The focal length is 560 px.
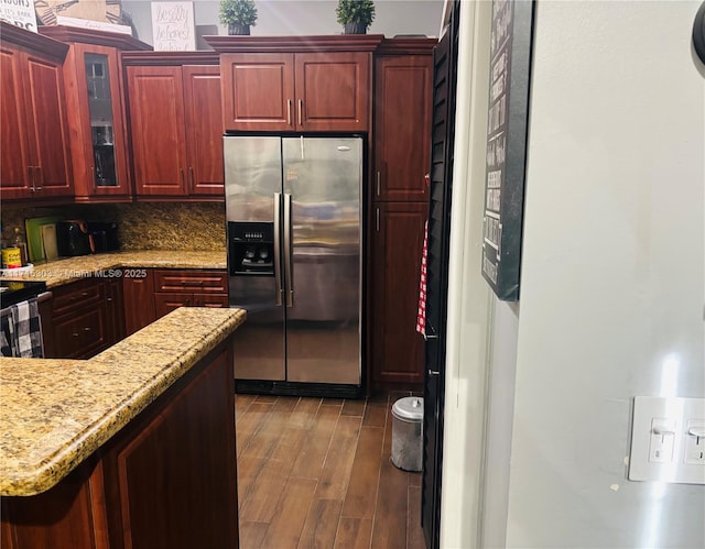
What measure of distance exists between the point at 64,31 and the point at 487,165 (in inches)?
139

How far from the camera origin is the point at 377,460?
2.99 metres

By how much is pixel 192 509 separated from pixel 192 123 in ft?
9.68

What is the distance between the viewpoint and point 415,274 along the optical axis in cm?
369

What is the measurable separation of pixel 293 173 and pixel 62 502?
8.65 feet

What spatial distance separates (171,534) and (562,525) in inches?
38.0

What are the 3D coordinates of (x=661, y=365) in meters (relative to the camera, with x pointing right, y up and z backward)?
(0.45, -0.13, -0.81)

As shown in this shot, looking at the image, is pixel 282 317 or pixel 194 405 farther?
pixel 282 317

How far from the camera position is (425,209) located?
11.8 feet

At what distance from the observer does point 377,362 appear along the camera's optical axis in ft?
12.6

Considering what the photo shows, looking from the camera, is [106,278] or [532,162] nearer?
[532,162]

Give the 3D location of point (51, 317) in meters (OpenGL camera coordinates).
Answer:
(-1.74, -0.25, -3.21)

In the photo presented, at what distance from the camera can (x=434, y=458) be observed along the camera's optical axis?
1896 millimetres

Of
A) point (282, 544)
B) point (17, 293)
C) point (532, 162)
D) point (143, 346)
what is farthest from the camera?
point (17, 293)

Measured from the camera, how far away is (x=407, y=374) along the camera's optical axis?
383 centimetres

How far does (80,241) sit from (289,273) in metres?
1.64

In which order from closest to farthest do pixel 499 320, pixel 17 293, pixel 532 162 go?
pixel 532 162 < pixel 499 320 < pixel 17 293

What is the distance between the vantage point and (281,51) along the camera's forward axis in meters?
3.45

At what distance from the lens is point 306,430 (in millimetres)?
3320

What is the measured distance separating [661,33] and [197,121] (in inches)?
138

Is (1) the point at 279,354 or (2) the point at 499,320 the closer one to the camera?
(2) the point at 499,320

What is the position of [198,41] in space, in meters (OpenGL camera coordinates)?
(-1.12, 1.71, -4.07)

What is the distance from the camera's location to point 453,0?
1617mm
